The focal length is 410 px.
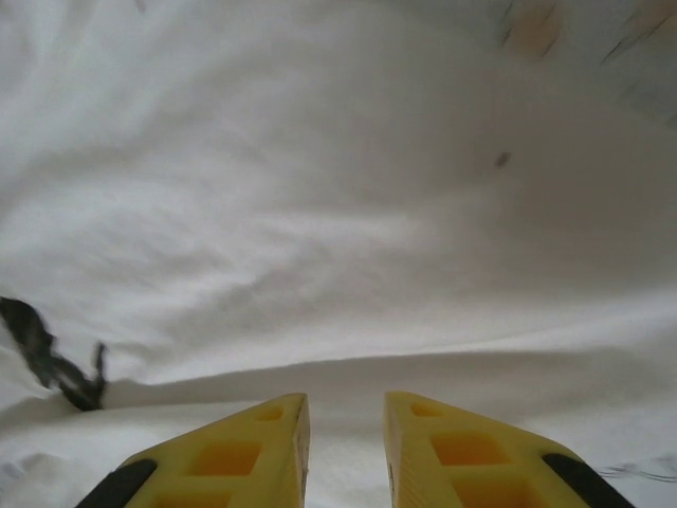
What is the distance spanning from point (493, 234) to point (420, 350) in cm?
4.8

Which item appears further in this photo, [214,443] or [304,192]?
[304,192]

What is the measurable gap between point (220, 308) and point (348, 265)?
0.07 meters

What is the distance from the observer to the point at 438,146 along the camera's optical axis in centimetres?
11.5

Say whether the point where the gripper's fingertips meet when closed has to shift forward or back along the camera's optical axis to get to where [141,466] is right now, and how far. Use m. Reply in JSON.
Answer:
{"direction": "back", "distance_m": 0.031}

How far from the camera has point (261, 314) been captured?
6.61 inches

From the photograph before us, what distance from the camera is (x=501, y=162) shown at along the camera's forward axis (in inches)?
4.31

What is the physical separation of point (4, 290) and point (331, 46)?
26.8cm

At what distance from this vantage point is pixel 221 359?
0.19 meters

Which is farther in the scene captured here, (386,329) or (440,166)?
(386,329)

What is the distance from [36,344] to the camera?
0.27m

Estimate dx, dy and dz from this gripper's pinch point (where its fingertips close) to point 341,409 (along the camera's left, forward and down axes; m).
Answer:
(0.001, 0.073, 0.027)

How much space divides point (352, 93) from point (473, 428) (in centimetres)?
9.4

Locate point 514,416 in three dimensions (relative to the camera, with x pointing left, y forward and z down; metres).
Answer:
(-0.056, 0.133, 0.053)

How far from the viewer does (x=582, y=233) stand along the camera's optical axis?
0.350ft

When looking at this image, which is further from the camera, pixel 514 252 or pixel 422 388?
pixel 422 388

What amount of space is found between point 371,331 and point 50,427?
28.8 centimetres

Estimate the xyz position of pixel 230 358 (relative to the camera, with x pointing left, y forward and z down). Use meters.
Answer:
(0.050, 0.186, 0.047)

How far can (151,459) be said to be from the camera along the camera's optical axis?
64 mm

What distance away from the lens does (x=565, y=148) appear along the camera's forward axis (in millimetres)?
102

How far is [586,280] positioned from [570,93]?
0.05 m

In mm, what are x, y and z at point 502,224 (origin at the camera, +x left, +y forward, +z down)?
(-45, 115, -8)

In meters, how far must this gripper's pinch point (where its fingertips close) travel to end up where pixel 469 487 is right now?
0.04

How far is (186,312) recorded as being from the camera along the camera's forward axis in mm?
189

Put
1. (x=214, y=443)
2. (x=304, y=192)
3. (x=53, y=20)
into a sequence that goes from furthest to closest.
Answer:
1. (x=53, y=20)
2. (x=304, y=192)
3. (x=214, y=443)

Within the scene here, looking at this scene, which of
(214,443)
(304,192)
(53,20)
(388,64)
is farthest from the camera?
(53,20)

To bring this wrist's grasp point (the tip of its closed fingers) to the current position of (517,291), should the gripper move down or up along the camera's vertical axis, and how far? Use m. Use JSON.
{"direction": "up", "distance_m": 0.025}
